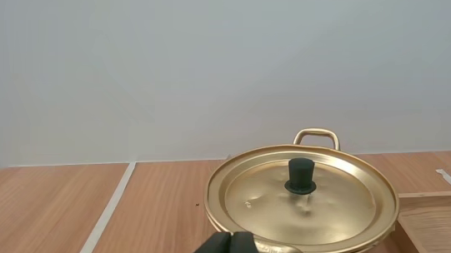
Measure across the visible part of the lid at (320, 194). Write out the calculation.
True size ≈ 16.4 cm
Endpoints: (223, 163), (395, 219)
Size in the image = √((395 − 223)² + (219 − 163)²) = 181 px
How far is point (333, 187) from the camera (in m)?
0.288
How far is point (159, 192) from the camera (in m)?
0.419
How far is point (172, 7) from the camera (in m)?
0.385
